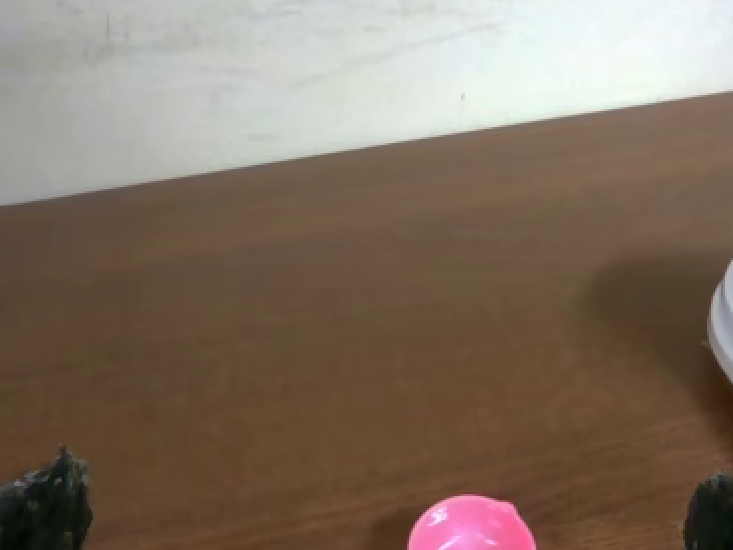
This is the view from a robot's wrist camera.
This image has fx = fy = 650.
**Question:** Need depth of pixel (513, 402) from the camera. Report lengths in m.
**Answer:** 0.318

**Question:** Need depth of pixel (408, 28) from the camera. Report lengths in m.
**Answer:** 0.560

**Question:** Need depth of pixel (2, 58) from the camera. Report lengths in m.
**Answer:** 0.546

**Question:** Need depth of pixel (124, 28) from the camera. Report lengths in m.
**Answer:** 0.542

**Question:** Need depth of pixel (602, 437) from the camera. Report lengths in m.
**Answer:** 0.292

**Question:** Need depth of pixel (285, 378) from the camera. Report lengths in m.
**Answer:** 0.358

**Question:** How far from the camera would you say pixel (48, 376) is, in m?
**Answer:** 0.387

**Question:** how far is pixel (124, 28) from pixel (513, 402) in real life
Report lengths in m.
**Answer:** 0.443

